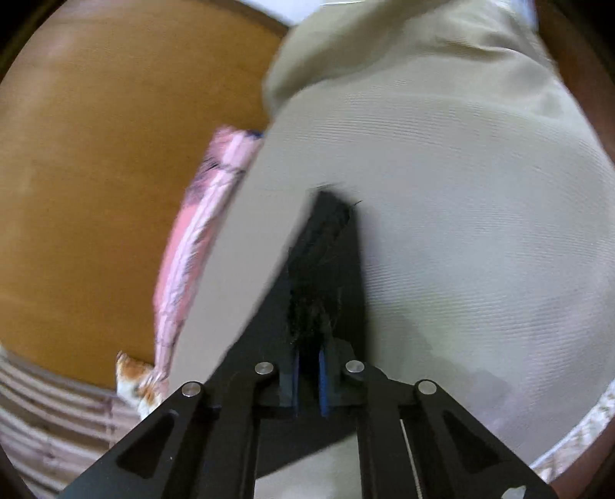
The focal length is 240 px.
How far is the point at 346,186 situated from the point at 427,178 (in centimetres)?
8.1

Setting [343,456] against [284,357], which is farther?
[343,456]

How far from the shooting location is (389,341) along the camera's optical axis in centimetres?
13.5

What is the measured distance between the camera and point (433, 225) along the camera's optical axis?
132 millimetres

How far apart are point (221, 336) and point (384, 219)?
0.319 m

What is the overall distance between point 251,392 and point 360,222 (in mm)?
149

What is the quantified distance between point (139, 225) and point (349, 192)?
0.677 metres

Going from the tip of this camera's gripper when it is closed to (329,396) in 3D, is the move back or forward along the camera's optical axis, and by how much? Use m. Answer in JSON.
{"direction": "back", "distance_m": 0.061}

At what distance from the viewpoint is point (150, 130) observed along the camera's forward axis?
0.459 metres

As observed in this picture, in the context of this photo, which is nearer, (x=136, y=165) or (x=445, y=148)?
(x=445, y=148)

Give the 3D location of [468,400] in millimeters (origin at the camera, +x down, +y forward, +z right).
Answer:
(71, 83, 82)

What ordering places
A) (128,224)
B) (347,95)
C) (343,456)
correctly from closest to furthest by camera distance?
(343,456)
(347,95)
(128,224)

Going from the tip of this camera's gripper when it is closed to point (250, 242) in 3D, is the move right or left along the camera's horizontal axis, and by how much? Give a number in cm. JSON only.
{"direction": "left", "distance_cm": 8.5}

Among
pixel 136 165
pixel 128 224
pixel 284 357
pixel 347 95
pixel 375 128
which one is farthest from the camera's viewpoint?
pixel 128 224

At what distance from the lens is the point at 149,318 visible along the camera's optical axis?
0.791 m

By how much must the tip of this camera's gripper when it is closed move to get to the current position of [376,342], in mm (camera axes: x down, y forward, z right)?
(17, 13, 45)

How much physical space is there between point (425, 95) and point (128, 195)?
72.7 cm

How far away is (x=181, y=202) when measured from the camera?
618mm

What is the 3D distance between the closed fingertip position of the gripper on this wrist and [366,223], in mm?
92

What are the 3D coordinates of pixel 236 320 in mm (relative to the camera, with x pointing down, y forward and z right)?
(88, 328, -101)

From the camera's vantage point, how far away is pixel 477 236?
10.7 centimetres

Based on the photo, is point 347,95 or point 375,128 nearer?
point 375,128

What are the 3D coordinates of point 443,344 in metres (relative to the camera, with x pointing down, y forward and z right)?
(0.046, 0.107, 0.075)

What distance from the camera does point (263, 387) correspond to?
7.4cm

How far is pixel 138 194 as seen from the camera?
1.781 feet

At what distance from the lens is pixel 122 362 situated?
0.810 metres

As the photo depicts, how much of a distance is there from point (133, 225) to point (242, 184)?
412mm
